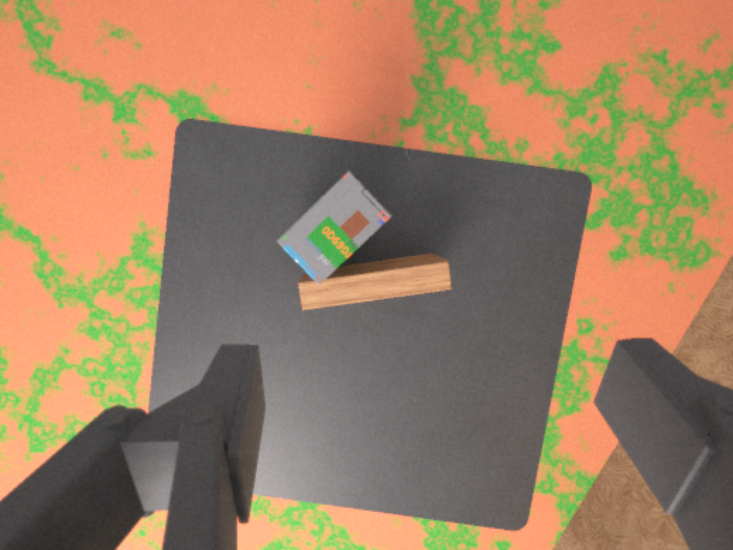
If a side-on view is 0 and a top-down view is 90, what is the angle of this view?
roughly 83 deg
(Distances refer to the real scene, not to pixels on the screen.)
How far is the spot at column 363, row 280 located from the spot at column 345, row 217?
roughly 8.0cm
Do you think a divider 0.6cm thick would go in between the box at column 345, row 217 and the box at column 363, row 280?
no
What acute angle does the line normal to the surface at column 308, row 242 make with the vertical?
roughly 0 deg
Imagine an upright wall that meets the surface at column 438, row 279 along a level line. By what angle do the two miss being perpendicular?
roughly 0 deg
